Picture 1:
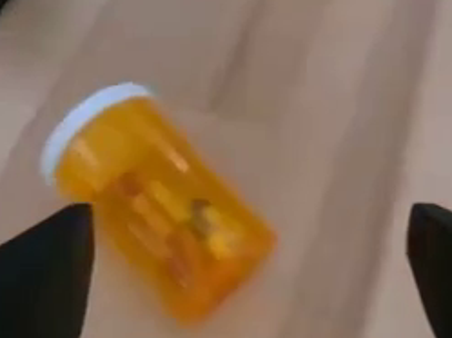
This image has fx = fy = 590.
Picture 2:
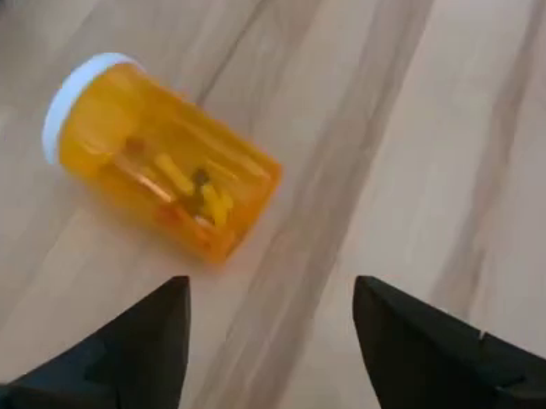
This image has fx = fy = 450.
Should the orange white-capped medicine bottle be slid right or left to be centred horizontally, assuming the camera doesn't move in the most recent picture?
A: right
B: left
A

